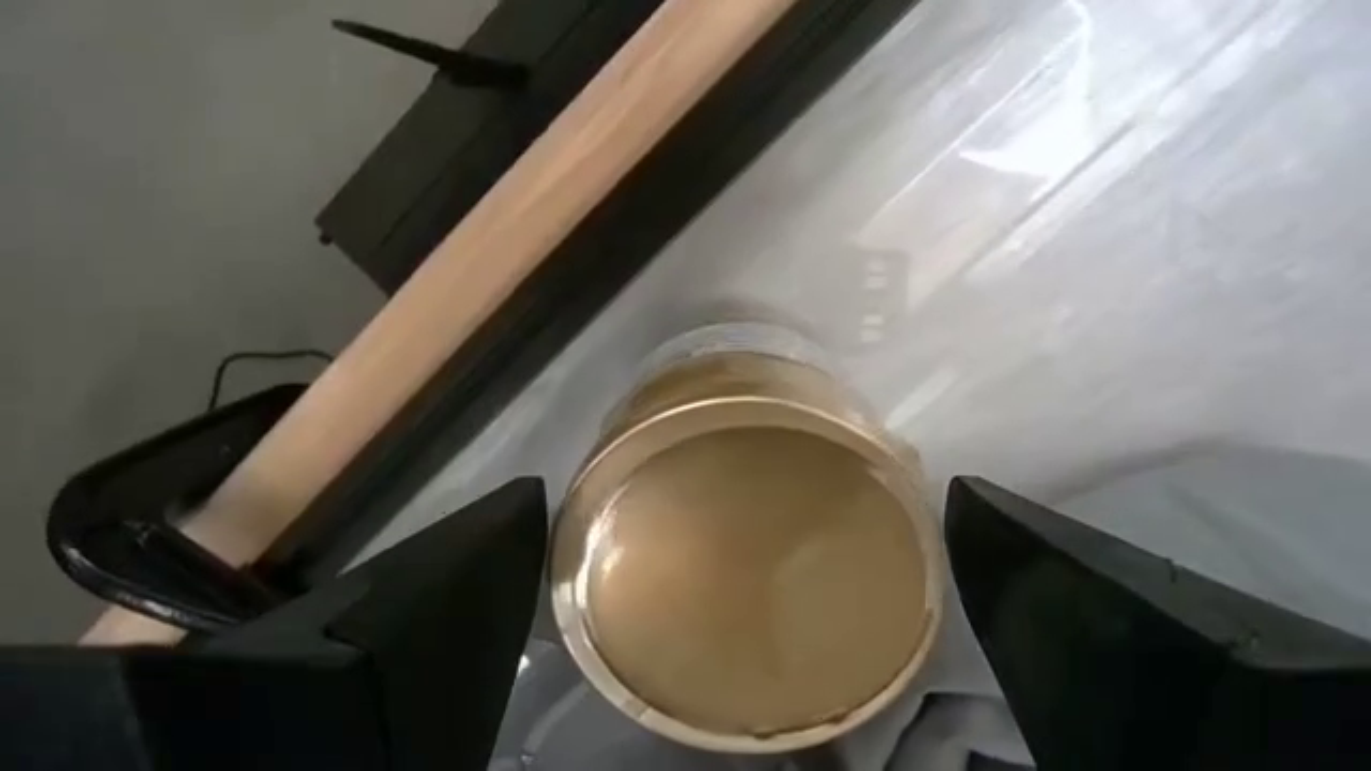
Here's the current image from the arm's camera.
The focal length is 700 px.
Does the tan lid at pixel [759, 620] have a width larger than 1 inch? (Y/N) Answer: Y.
